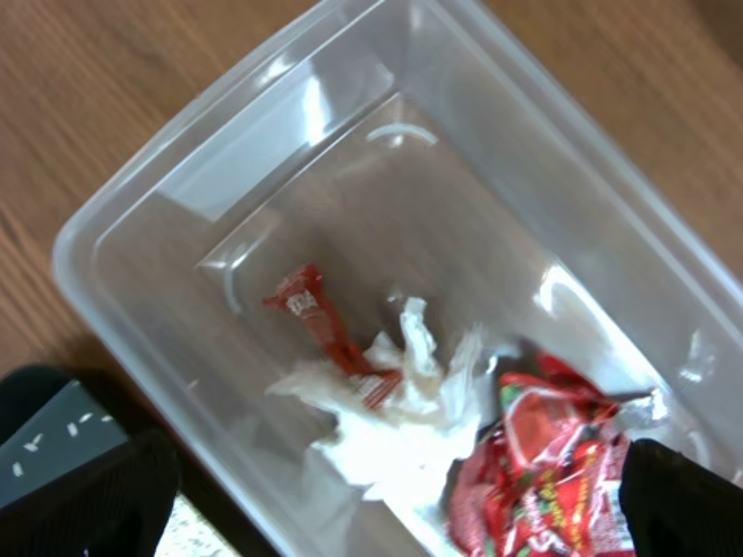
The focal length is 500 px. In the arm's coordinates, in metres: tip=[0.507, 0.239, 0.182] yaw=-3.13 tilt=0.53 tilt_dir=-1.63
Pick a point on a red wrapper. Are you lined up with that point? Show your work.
Red wrapper: at (297, 299)
Spot straight below the gripper: (384, 366)
Error right in the picture ~ -0.048 m
Error up in the picture ~ 0.036 m
Picture right, in the arm's axes = (cos(yaw), sin(yaw)) = (cos(-3.13), sin(-3.13)) = (-1.000, -0.012)
Picture up, in the arm's axes = (-sin(yaw), cos(yaw)) = (0.012, -1.000)
Move = error right * picture right + error up * picture up = -0.048 * (-1.000, -0.012) + 0.036 * (0.012, -1.000) = (0.048, -0.035) m
Goal = tip + move = (0.507, 0.239) + (0.048, -0.035) = (0.555, 0.204) m
Length of the move = sqrt(0.048**2 + (-0.035)**2) = 0.059 m
Lined up (within 0.02 m)? 0.059 >= 0.02, so no
